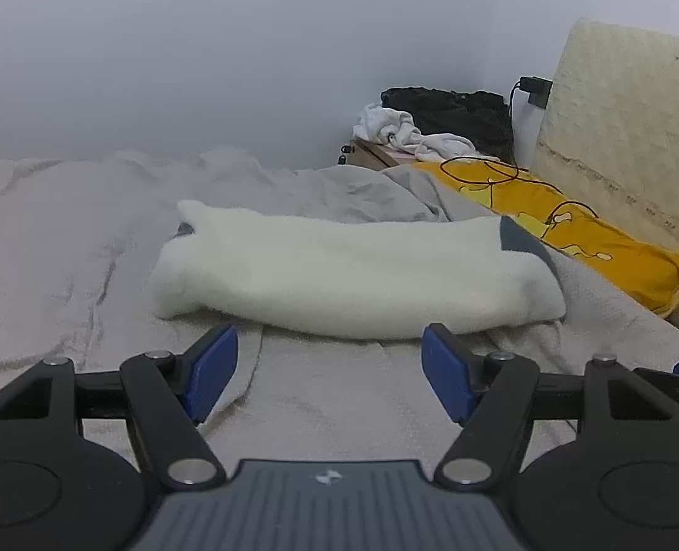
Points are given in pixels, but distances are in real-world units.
Question: How far from the spot at pixel (88, 88) is the spot at pixel (59, 106)?
Answer: around 11.3 centimetres

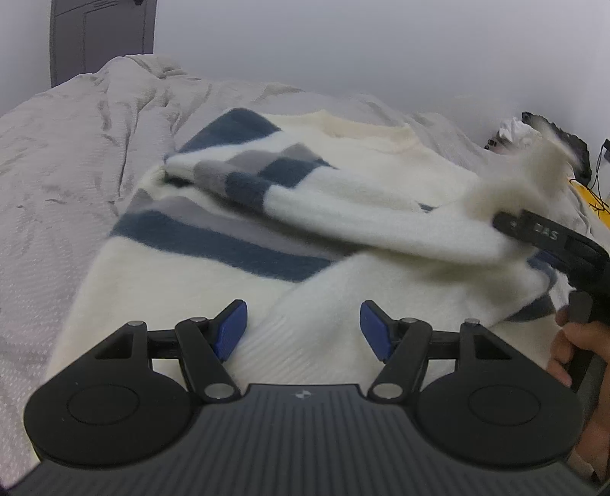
Question: How far from the spot at pixel (292, 107) is the spot at pixel (262, 224)?
Answer: around 40.3 centimetres

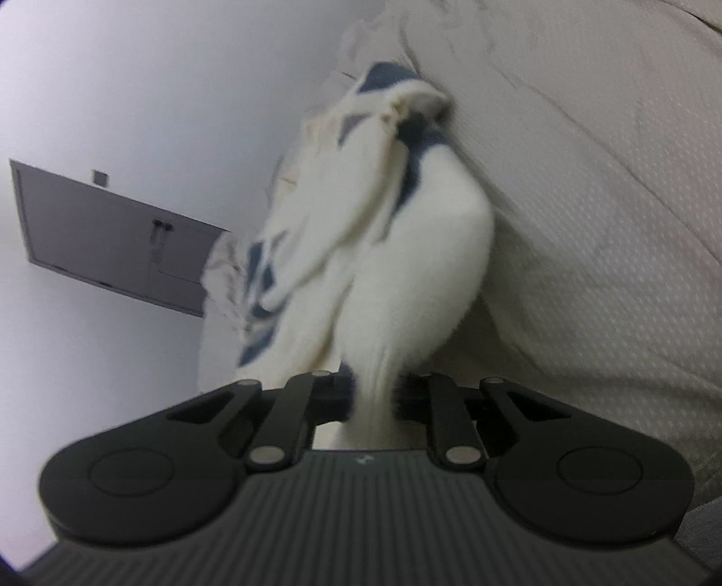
Question: How far from the spot at pixel (171, 289) is the spot at pixel (254, 158)?
Answer: around 112.3 centimetres

